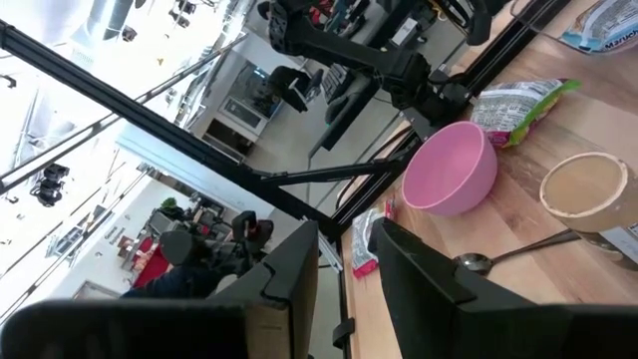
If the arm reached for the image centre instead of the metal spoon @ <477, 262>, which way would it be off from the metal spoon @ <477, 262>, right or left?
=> left
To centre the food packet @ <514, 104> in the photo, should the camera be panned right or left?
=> right
